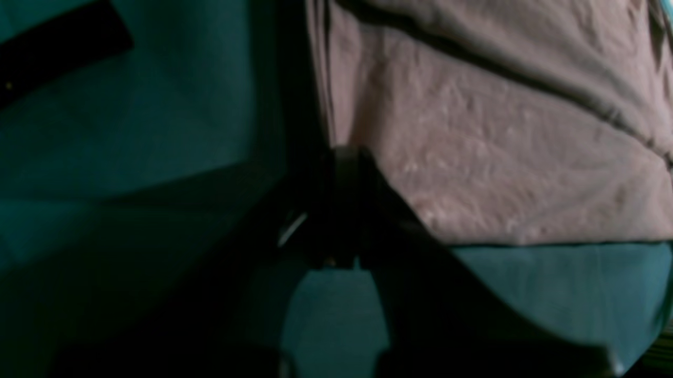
Does the point at [663, 62] lie beyond 0.6 m of the camera? Reply YES or NO.
=> NO
I need the actual distance from the point at [659, 33] to the point at [663, 62], not the on-screen one. [m] Reply in plain English.
=> Measured in 3D, the distance from the point at [659, 33] to the point at [663, 62] is 0.029 m.
distance camera the point at [659, 33]
[m] Reply in plain English.
=> The distance from the camera to the point at [659, 33] is 0.280 m.
Could you estimate how far the point at [656, 24] is from the camera? [m] Reply in plain English.
=> The camera is separated from the point at [656, 24] by 0.278 m.
